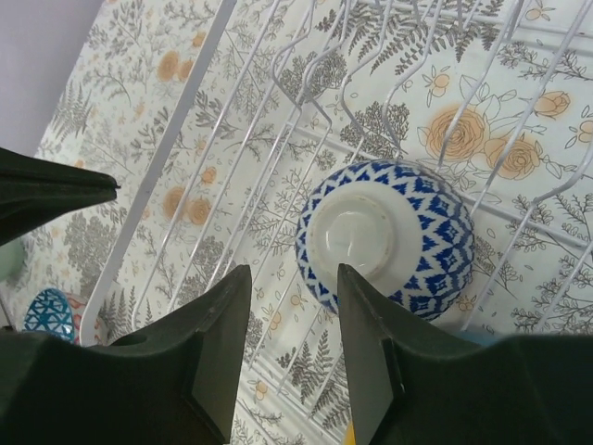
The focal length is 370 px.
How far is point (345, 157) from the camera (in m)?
0.299
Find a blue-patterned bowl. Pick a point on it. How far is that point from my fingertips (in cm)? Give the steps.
Where the fingertips would meet: pixel (293, 273), depth ≈ 14.9 cm
Blue-patterned bowl: pixel (387, 218), depth ≈ 18.9 cm
Ahead = object depth − fingertip depth = 18.9 − 14.9 = 4.0 cm
Right of the fingertips ≈ 4.9 cm
Down from the fingertips ≈ -2.3 cm
Distance = √(ahead² + right² + down²) = √(4.0² + 4.9² + (-2.3)²) = 6.7 cm
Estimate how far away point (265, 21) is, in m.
0.362
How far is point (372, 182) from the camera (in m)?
0.206
